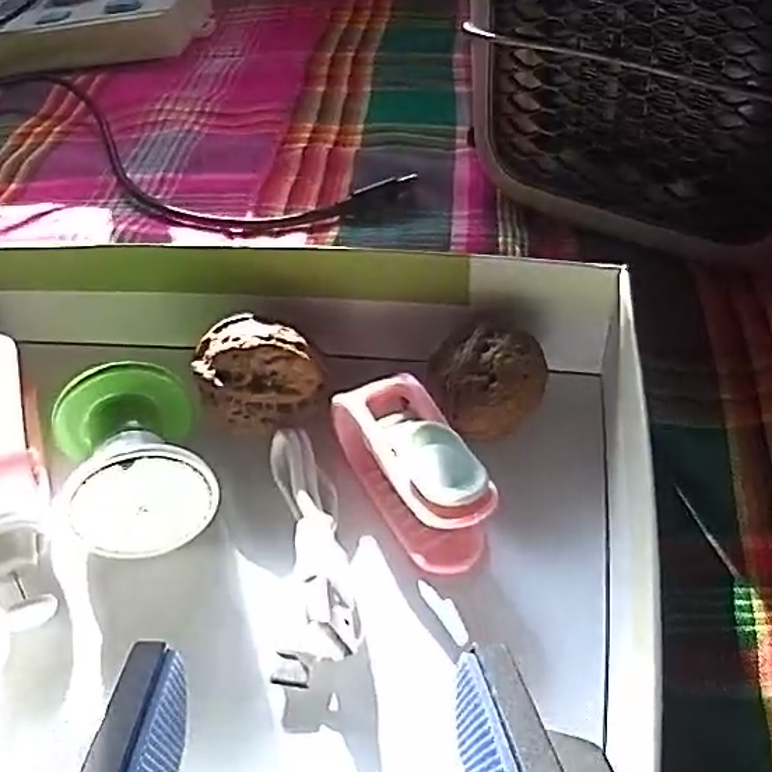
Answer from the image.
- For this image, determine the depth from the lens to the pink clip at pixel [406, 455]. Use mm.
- 175 mm
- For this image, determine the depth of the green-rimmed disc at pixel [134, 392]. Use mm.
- 190 mm
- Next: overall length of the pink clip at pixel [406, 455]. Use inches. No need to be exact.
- 2 in
